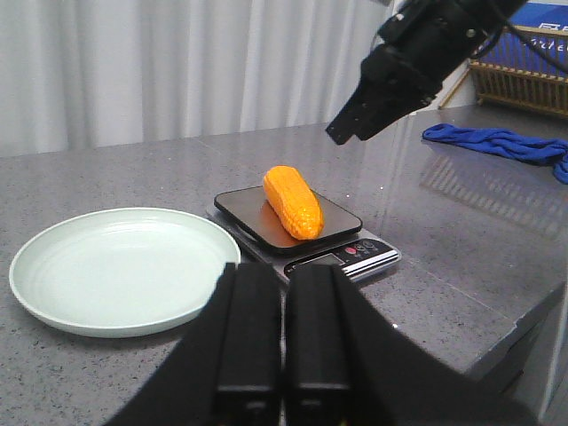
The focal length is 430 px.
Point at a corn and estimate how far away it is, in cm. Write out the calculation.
Location: (293, 200)
Endpoints: (276, 213), (311, 192)
Size in pixels = sqrt((311 - 276)^2 + (213 - 192)^2) = 41 px
Real size ≈ 4.5 cm
Depth = focal length * real size / size in pixels = 430 * 4.5 / 41 = 47.2 cm
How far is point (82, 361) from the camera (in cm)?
31.8
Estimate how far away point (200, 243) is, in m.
0.463
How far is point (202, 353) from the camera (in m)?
0.076
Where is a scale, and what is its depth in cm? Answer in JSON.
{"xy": [243, 212], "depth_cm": 49.3}
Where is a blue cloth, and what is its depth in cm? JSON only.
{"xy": [539, 151], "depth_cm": 89.7}
